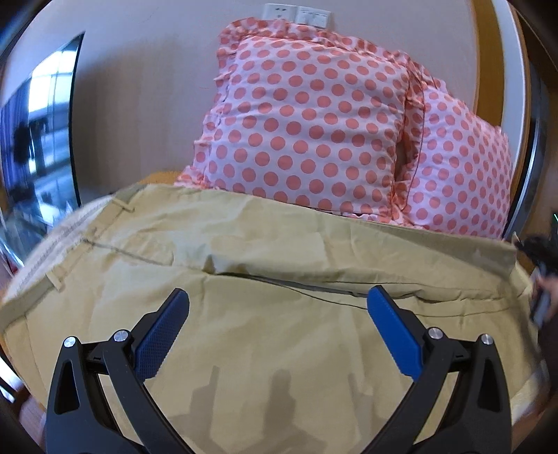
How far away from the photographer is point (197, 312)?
0.18 m

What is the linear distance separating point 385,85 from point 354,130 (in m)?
0.15

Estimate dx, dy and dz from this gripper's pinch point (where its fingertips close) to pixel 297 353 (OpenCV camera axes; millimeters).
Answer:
(17, 75, 34)

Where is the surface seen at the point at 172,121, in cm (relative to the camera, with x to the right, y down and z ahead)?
(-30.1, -30.1, 50.3)

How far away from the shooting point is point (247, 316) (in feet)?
0.61

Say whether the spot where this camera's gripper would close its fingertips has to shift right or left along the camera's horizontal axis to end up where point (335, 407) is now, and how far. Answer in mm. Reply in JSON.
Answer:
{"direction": "right", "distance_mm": 45}

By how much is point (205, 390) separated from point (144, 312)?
92 mm

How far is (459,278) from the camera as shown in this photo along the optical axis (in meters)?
0.25

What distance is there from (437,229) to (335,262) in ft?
1.11

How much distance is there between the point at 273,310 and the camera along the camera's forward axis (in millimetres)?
199

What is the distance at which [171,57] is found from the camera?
409mm

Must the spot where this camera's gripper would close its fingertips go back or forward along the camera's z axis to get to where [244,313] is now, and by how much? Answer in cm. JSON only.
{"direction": "forward", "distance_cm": 5.8}

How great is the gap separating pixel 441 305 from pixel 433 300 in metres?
0.02

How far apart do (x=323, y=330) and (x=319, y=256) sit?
92 mm

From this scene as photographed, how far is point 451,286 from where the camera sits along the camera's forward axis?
23.9cm

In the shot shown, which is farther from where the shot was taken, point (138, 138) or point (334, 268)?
point (138, 138)

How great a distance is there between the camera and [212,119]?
17.65 inches

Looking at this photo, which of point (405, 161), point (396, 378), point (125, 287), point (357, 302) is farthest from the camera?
point (405, 161)

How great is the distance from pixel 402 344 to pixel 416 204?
0.45 m

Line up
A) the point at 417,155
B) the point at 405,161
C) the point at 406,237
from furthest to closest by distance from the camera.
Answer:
1. the point at 405,161
2. the point at 417,155
3. the point at 406,237

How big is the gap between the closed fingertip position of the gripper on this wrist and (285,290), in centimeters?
9.6

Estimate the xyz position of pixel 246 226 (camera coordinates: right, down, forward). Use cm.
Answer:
(-5.0, -0.2, 33.4)

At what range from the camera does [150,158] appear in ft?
1.83

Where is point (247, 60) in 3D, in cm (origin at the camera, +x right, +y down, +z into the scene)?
(-6.8, -36.6, 36.3)

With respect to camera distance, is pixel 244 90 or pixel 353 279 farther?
pixel 244 90

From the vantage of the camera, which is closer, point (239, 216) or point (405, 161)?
point (239, 216)

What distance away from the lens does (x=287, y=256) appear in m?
0.24
